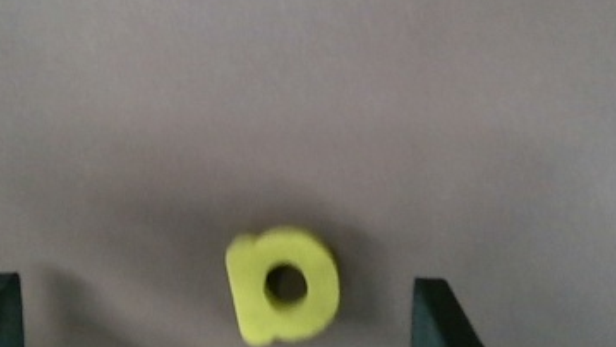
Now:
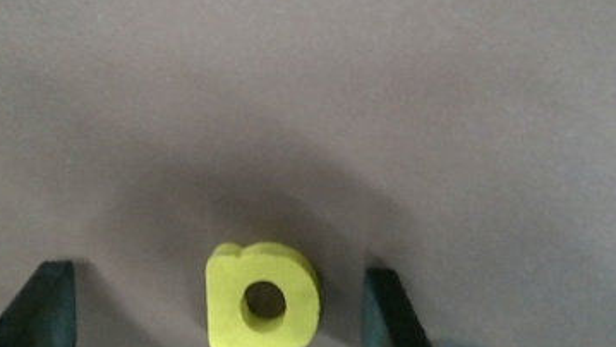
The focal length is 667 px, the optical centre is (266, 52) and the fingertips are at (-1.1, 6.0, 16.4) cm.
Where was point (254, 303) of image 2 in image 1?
[276, 286]
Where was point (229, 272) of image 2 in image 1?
[248, 258]
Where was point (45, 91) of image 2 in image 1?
[45, 128]
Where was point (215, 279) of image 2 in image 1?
[236, 267]
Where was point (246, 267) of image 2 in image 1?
[263, 251]
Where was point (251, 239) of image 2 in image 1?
[266, 225]
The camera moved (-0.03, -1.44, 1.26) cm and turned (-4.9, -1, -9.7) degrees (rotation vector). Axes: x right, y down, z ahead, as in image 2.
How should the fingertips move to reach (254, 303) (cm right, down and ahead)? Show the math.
Same point in image 1: (276, 286)
Lens distortion: small
Corrected for the turn = (276, 286) rotated by (4.9, 1, 9.7) degrees = (253, 223)
Parallax in y = 223 - 303 = -80 px
Pixels from centre = 223 - 52 = 171 px
Depth = (focal length * move down - pixels from centre * move ahead) / parallax = (667 * (-1.44) - 171 * 1.26) / (-80) = (-960.48 - 215.46) / (-80) = -1175.94 / (-80) = 14.7 cm
Right of the camera = (x - centre x) * depth / focal length = (254 - 266) * 14.7 / 667 = -0.3 cm
Down from the camera = (y - centre y) * depth / focal length = (303 - 52) * 14.7 / 667 = 5.5 cm
From the fingertips = (right, down, depth) - fingertips = (-0.3, 5.5, 14.7) - (-1.1, 6.0, 16.4) = (0.8, -0.5, -1.7) cm
If I closed now, would that point be between the fingertips? yes
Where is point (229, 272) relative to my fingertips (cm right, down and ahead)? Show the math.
Same point in image 1: (248, 258)
Lens distortion: small
Corrected for the turn = (248, 258) rotated by (4.9, 1, 9.7) degrees = (231, 192)
Parallax in y = 192 - 272 = -80 px
Pixels from centre = 192 - 52 = 140 px
Depth = (focal length * move down - pixels from centre * move ahead) / parallax = (667 * (-1.44) - 140 * 1.26) / (-80) = (-960.48 - 176.4) / (-80) = -1136.88 / (-80) = 14.2 cm
Right of the camera = (x - centre x) * depth / focal length = (229 - 266) * 14.2 / 667 = -0.8 cm
Down from the camera = (y - centre y) * depth / focal length = (272 - 52) * 14.2 / 667 = 4.7 cm
From the fingertips = (right, down, depth) - fingertips = (-0.8, 4.7, 14.2) - (-1.1, 6.0, 16.4) = (0.3, -1.3, -2.2) cm
If I closed now, would that point be between the fingertips? maybe
